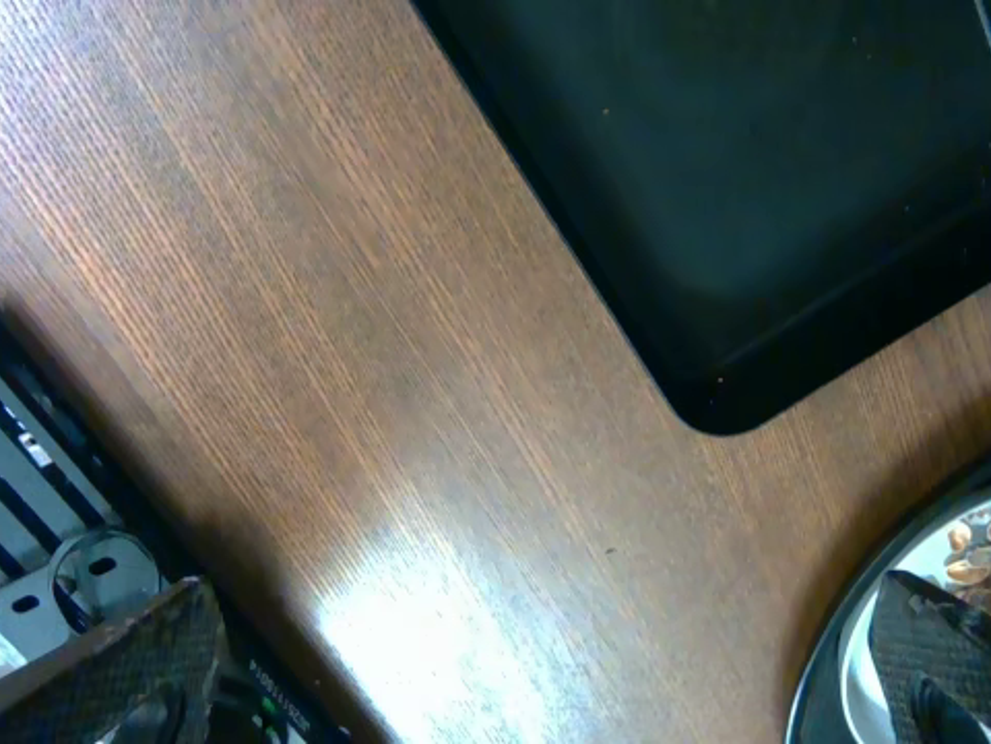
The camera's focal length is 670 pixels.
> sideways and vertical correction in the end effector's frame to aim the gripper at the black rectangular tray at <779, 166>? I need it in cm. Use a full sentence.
In the tool frame, pointing the fingers straight at the black rectangular tray at <779, 166> calls for a shift of 8.8 centimetres to the right and 3.0 centimetres up.
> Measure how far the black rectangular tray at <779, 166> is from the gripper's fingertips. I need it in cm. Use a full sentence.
The gap between the jaw tips and the black rectangular tray at <779, 166> is about 22.1 centimetres.
